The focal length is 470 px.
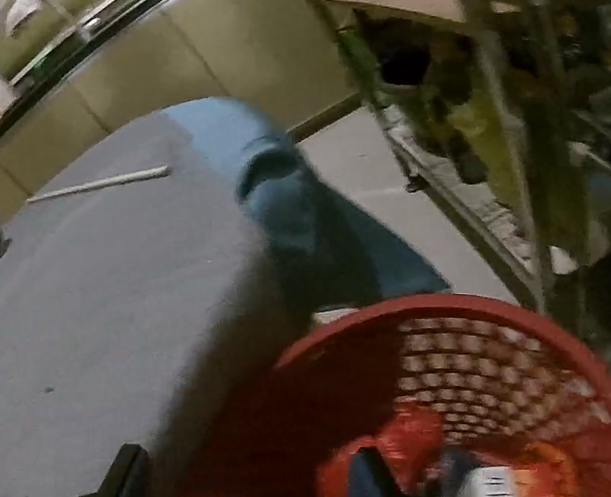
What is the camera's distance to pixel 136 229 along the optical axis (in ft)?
1.303

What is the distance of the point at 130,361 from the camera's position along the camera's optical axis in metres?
0.260

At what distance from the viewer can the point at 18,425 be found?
0.913ft

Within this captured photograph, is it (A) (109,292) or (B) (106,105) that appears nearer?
(A) (109,292)

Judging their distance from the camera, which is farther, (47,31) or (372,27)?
(47,31)

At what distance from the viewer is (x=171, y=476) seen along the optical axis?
0.215 metres

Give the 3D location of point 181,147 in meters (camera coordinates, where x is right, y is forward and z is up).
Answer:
(-0.123, 0.459, 0.106)

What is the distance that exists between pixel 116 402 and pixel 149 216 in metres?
0.199

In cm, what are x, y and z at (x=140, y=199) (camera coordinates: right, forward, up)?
(-16.2, 44.4, 5.2)

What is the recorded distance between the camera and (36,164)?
1.523m

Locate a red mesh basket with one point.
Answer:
(503, 328)

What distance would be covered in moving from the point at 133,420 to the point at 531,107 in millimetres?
468

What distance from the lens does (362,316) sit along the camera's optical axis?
268mm

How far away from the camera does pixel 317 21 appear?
149.7 centimetres

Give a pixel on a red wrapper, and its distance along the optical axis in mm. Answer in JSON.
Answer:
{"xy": [404, 435], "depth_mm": 256}

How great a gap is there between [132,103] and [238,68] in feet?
1.271

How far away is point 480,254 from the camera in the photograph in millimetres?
968

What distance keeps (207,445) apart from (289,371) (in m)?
0.066

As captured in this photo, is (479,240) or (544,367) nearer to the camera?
(544,367)
